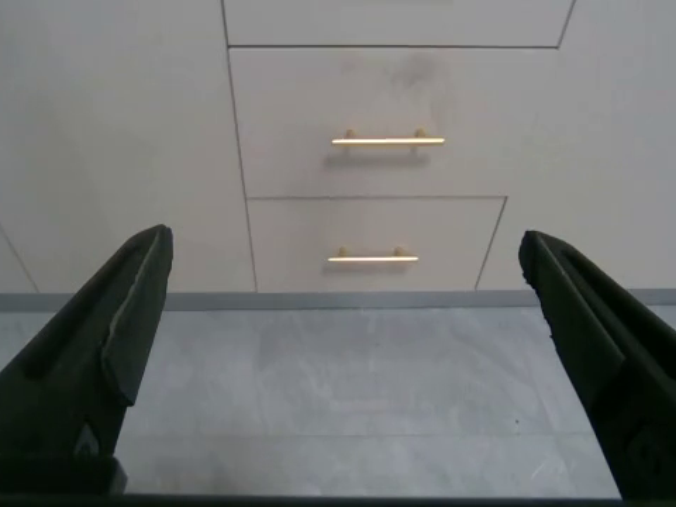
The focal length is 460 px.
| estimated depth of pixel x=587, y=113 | 24.5 inches |
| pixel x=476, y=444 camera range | 29.0 inches |
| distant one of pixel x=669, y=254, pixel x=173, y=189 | pixel x=669, y=254 |
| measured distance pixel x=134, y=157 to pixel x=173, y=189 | 2.8 inches |
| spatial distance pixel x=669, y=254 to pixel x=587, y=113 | 14.8 inches |
